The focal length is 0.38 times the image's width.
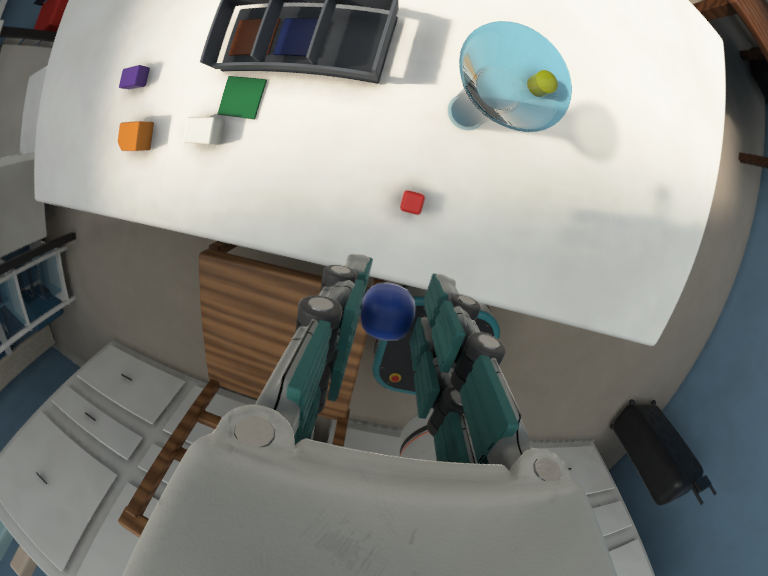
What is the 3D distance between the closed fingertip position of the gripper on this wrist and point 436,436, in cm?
6.2

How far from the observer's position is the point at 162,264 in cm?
123.1

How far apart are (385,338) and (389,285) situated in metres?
0.032

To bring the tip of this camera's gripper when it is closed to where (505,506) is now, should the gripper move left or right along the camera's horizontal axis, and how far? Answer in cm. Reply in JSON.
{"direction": "right", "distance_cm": 1.8}

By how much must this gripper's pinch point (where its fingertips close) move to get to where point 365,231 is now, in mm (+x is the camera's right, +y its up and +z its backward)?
(-30, 95, -251)

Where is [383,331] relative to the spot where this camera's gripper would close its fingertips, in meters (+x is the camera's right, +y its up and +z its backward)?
(-0.004, -0.009, -0.023)

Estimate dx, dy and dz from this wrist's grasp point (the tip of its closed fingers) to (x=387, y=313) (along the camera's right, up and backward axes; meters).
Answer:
(-0.002, 0.002, -0.019)

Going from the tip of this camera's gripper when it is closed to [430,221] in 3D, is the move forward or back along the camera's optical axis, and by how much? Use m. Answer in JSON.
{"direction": "forward", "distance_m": 0.242}

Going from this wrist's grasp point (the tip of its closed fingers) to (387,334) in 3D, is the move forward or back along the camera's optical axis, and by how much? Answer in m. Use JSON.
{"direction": "forward", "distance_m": 0.025}

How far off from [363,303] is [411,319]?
31 mm

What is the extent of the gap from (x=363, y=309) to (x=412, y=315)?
0.029 meters

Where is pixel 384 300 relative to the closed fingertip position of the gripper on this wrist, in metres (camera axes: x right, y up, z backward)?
(-0.004, 0.009, -0.020)

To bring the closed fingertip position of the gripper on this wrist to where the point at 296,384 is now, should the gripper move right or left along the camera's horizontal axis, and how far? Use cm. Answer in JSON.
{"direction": "left", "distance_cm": 2.4}

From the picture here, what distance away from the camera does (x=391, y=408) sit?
4.988 ft

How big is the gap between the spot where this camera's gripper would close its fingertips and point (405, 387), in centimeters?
112.9

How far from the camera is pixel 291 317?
2.412 feet

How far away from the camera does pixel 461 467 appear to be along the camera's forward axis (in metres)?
0.052

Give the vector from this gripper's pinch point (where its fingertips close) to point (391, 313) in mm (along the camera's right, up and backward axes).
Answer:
(0, 2, -19)

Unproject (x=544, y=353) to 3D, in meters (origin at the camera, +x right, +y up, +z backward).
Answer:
(0.842, -0.344, -1.350)

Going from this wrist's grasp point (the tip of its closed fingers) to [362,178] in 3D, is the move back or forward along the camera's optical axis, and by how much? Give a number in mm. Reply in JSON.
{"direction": "forward", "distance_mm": 222}
